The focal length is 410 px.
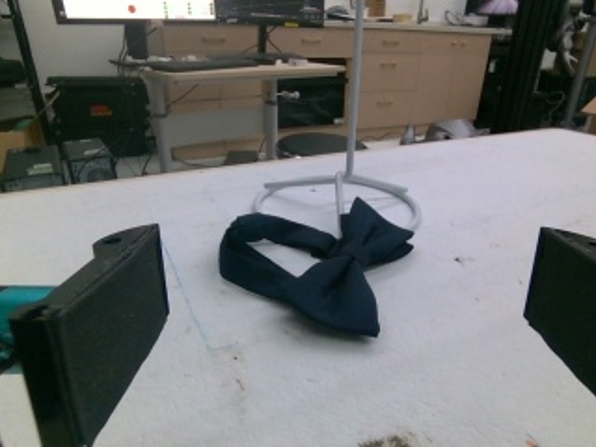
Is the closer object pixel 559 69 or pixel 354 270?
pixel 354 270

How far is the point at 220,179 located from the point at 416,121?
3266 mm

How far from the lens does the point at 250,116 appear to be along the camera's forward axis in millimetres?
2078

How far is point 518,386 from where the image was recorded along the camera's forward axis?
0.171 m

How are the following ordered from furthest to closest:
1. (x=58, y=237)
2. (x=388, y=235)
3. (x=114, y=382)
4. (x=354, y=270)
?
1. (x=58, y=237)
2. (x=388, y=235)
3. (x=354, y=270)
4. (x=114, y=382)

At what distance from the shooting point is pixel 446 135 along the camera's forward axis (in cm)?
241.8

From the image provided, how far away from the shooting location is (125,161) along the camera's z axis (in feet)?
8.625

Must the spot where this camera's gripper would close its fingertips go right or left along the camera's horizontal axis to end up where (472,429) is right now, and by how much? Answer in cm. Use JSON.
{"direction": "right", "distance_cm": 5.5}

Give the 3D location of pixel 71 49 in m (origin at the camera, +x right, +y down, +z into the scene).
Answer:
(-1.499, -1.155, 2.689)

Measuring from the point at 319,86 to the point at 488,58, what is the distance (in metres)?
1.725

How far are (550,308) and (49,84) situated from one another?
287.3cm

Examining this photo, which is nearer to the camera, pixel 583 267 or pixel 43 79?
pixel 583 267

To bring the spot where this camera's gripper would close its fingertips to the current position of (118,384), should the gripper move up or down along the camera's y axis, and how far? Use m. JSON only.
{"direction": "down", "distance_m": 0.020}

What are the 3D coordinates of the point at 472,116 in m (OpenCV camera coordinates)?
(1.583, -0.974, 3.632)

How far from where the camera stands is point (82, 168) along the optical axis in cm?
152.4

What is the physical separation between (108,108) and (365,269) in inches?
106.32

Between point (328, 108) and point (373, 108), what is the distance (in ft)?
1.408

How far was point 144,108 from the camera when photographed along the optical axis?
2633 mm

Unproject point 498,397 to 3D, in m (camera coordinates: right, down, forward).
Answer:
(0.083, 0.072, 0.166)

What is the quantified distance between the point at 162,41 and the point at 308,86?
0.987 metres

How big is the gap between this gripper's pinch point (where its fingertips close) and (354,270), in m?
0.110

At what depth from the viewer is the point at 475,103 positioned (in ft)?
11.804

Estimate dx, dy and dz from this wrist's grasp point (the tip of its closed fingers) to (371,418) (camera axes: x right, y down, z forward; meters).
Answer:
(0.017, 0.068, 0.043)

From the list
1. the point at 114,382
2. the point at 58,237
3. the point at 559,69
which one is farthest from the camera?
the point at 559,69

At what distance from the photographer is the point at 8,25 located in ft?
8.039

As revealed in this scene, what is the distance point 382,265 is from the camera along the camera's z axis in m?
0.260
